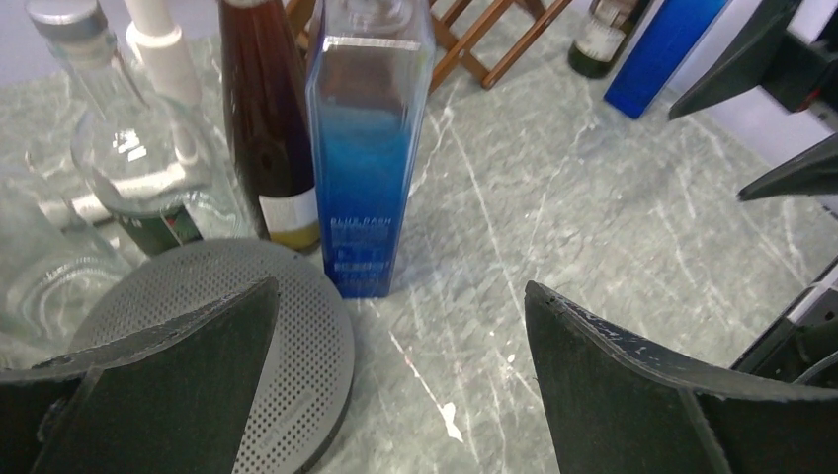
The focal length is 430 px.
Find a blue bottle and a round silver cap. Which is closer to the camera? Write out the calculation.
Blue bottle: at (371, 59), depth ~ 18.9 cm
Round silver cap: at (68, 20), depth ~ 21.8 cm
Comparison: 18.9 < 21.8
Answer: blue bottle
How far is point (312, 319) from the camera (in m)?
0.332
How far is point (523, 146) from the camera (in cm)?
55.7
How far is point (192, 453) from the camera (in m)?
0.094
